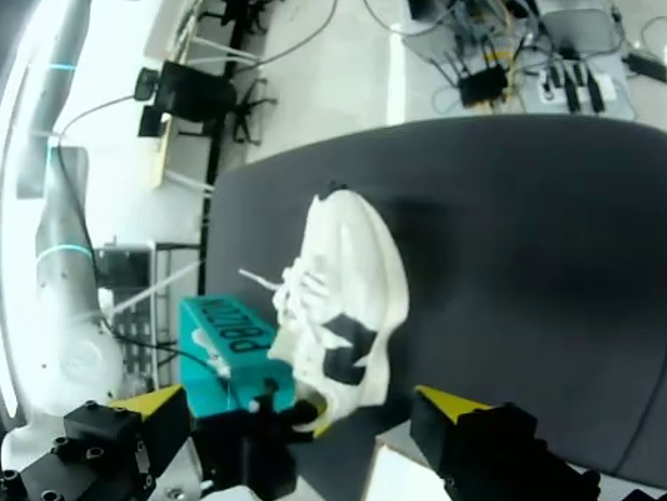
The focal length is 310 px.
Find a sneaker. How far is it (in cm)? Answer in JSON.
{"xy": [341, 298], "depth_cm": 29.2}
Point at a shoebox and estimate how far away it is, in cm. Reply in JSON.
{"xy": [227, 369], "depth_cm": 50.9}
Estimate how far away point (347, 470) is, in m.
0.487
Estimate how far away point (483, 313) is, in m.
0.309
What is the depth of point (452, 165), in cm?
33.8
